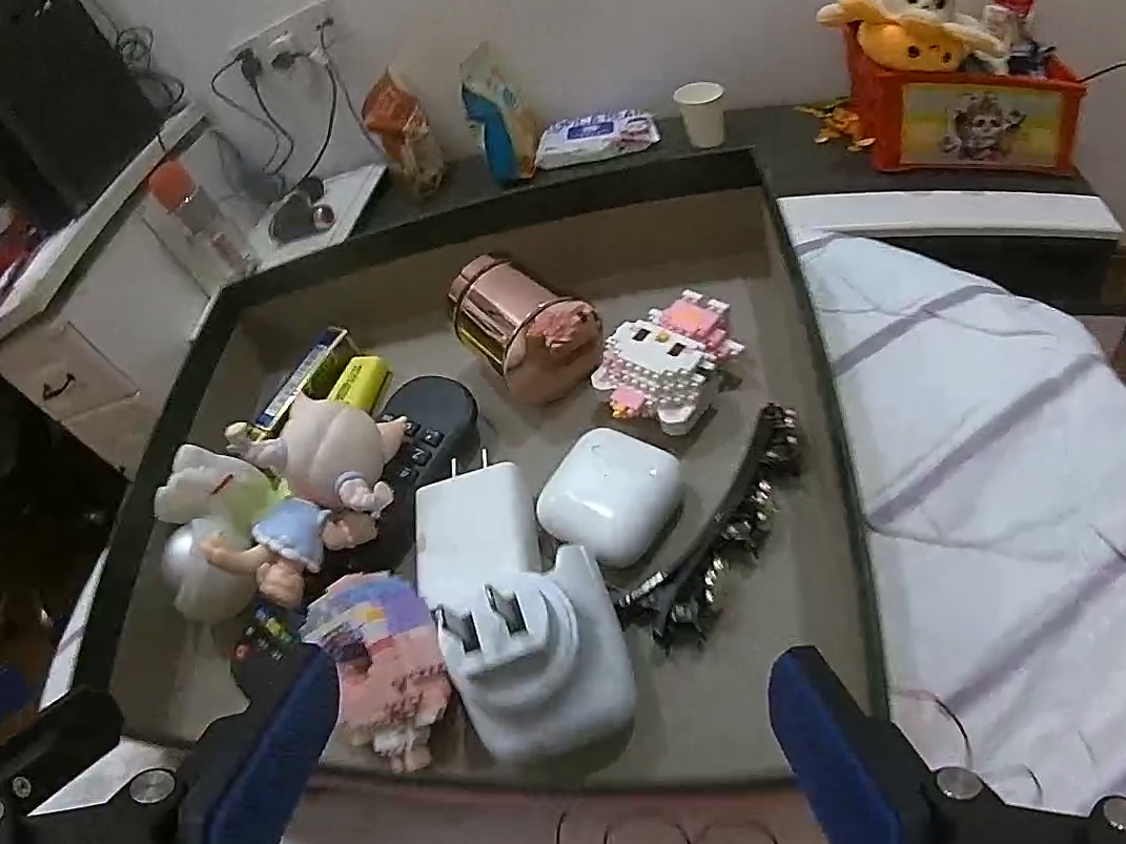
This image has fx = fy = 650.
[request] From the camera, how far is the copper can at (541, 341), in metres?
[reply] 0.240 metres
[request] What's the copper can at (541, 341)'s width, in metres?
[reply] 0.037 metres
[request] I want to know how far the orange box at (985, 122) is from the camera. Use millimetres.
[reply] 624 millimetres
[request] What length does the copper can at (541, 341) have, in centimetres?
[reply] 6.6 centimetres
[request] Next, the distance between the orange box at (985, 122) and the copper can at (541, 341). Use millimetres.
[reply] 825 millimetres
